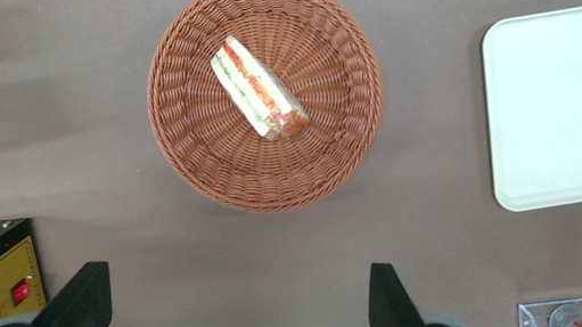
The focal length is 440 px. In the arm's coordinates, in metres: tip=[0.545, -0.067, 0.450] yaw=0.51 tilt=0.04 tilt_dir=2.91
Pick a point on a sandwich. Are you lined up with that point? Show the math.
Sandwich: pixel (257, 88)
Spot straight below the gripper: (273, 131)
Offset right in the picture ≈ -0.017 m
Offset up in the picture ≈ 0.050 m
Picture right, in the arm's axes = (cos(yaw), sin(yaw)) = (cos(0.51), sin(0.51)) = (0.873, 0.488)
Picture up, in the arm's axes = (-sin(yaw), cos(yaw)) = (-0.488, 0.873)
Move = offset right × picture right + offset up × picture up = -0.017 × (0.873, 0.488) + 0.050 × (-0.488, 0.873) = (-0.039, 0.035) m
New position = tip + move = (0.545, -0.067) + (-0.039, 0.035) = (0.506, -0.032) m
Length of the move = √((-0.039)² + 0.035²) = 0.052 m
Lined up (within 0.02 m)? 0.052 ≥ 0.02, so no
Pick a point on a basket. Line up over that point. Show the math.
Basket: pixel (194, 133)
Spot straight below the gripper: (273, 131)
Offset right in the picture ≈ -0.110 m
Offset up in the picture ≈ -0.016 m
Picture right, in the arm's axes = (cos(yaw), sin(yaw)) = (cos(0.51), sin(0.51)) = (0.873, 0.488)
Picture up, in the arm's axes = (-sin(yaw), cos(yaw)) = (-0.488, 0.873)
Move = offset right × picture right + offset up × picture up = -0.110 × (0.873, 0.488) + (-0.016) × (-0.488, 0.873) = (-0.088, -0.068) m
New position = tip + move = (0.545, -0.067) + (-0.088, -0.068) = (0.457, -0.135) m
Length of the move = √((-0.088)² + (-0.068)²) = 0.111 m
Lined up already (within 0.02 m)? 0.111 ≥ 0.02, so no
